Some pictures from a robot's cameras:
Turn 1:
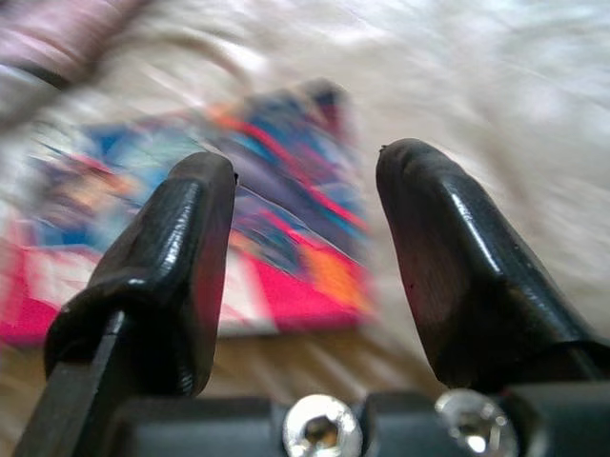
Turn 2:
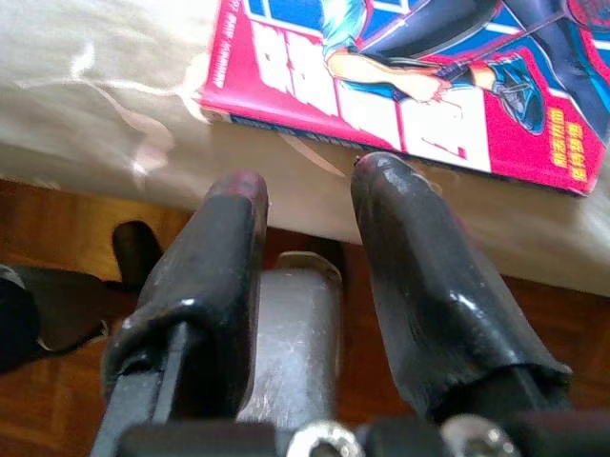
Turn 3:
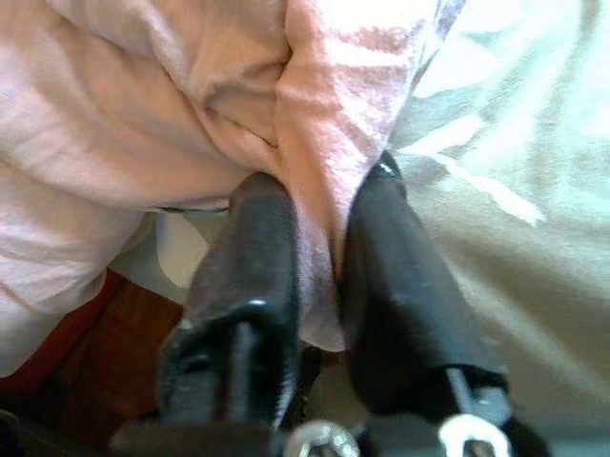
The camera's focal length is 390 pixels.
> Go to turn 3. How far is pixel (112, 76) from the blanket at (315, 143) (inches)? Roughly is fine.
3 in
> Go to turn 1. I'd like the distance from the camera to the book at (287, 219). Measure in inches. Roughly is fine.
8 in
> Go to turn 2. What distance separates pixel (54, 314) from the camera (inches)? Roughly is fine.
14 in
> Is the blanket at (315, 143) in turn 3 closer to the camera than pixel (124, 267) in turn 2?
yes
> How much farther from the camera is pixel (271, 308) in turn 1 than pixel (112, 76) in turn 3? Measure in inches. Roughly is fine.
4 in
